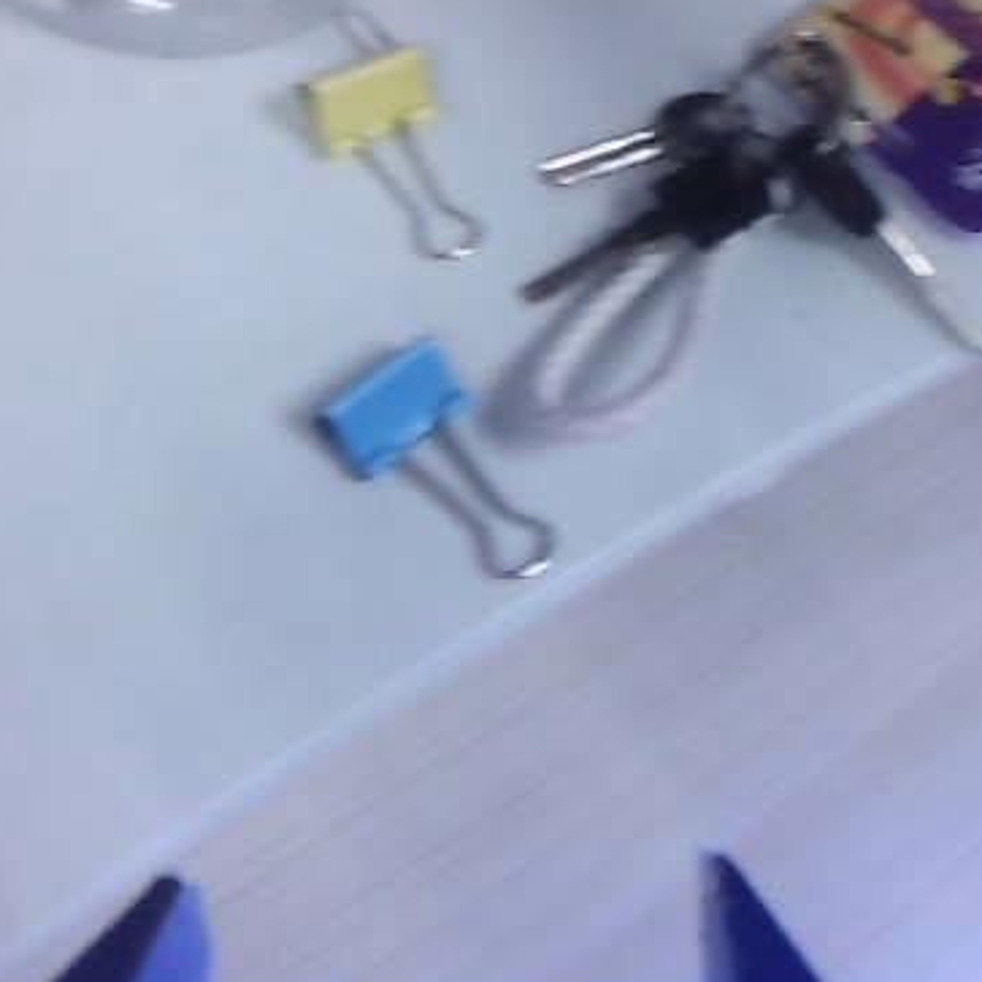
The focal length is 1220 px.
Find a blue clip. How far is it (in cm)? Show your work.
Pixel: (404, 404)
Opposite edges: (371, 372), (501, 575)
Span in pixels = sqrt((501 - 371)^2 + (575 - 372)^2) = 241 px
Real span ≈ 4.5 cm
Depth = focal length * real span / span in pixels = 1220 * 4.5 / 241 = 22.8 cm
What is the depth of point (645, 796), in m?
0.273
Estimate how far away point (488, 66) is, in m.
0.277
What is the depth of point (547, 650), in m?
0.283
